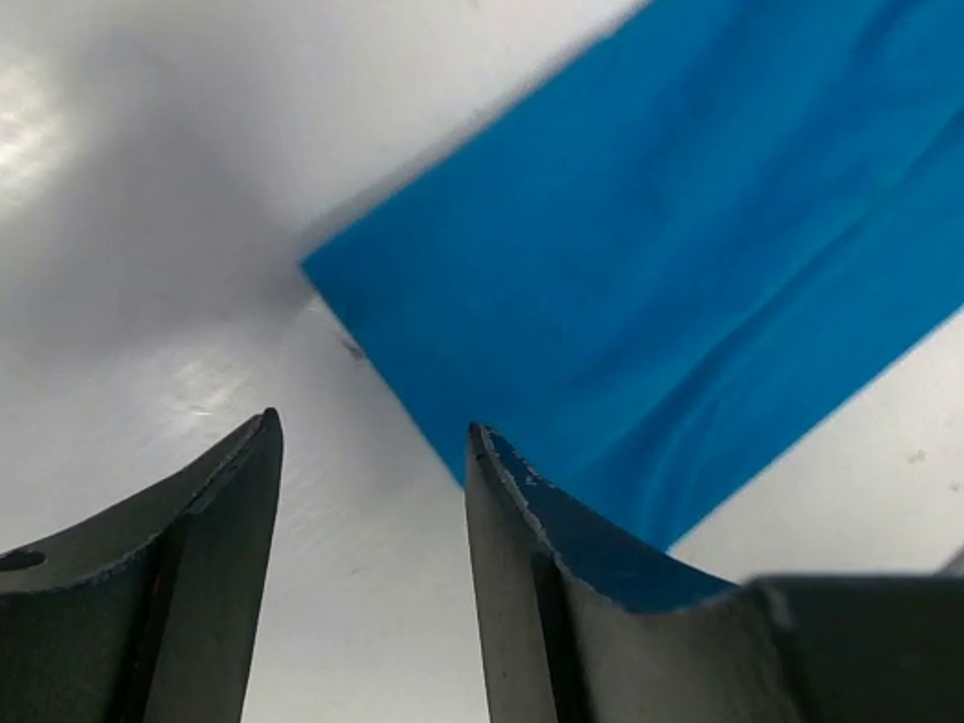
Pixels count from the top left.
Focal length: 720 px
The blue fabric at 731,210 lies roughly 6.2 in from the fingertips.
